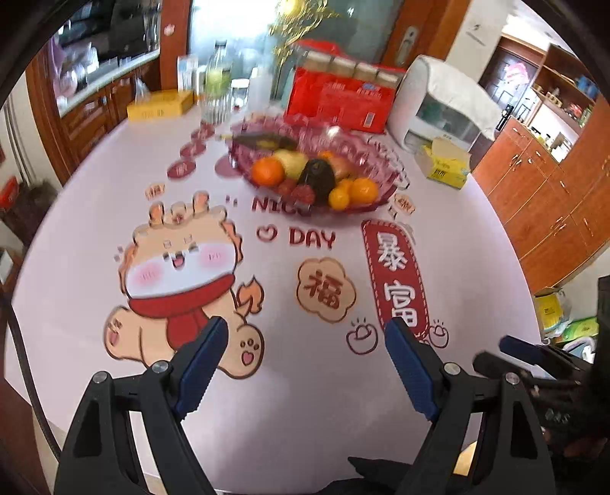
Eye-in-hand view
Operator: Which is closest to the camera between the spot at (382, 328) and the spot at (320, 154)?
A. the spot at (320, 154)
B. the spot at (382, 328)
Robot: B. the spot at (382, 328)
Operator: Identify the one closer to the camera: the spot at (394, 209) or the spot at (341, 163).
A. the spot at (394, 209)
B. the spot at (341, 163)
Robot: B. the spot at (341, 163)
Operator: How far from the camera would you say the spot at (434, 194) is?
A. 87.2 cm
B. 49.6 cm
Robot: B. 49.6 cm
